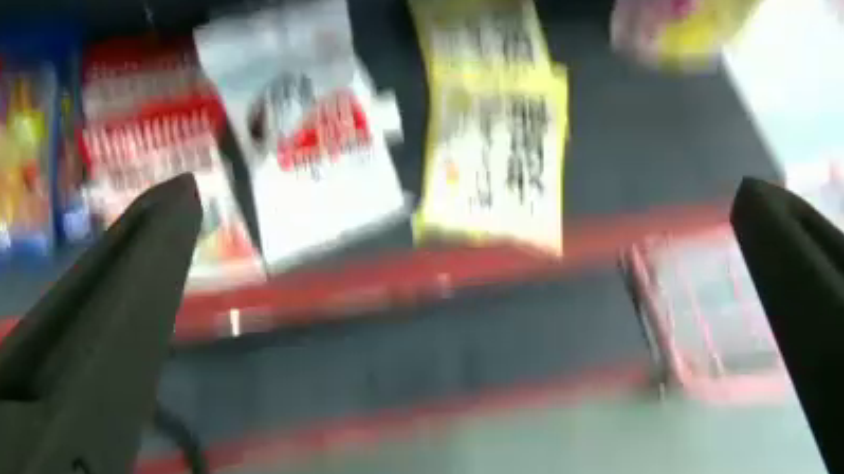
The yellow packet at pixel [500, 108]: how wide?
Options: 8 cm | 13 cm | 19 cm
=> 13 cm
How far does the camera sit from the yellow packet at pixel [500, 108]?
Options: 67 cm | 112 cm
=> 67 cm
